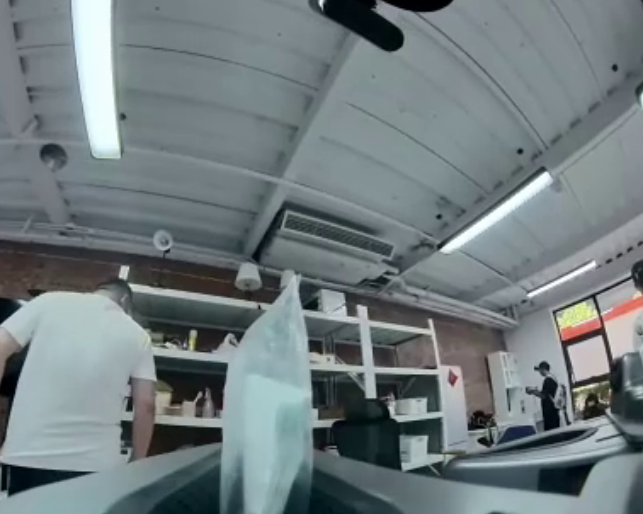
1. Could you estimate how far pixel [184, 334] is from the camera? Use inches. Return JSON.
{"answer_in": 77.5}
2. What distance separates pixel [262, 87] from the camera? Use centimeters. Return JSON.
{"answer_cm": 158.5}
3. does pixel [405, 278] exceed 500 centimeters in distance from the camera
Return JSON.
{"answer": false}
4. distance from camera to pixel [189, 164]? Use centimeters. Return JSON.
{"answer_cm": 195.0}
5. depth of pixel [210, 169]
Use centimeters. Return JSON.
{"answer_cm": 203.8}
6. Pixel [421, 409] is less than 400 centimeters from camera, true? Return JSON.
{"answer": true}
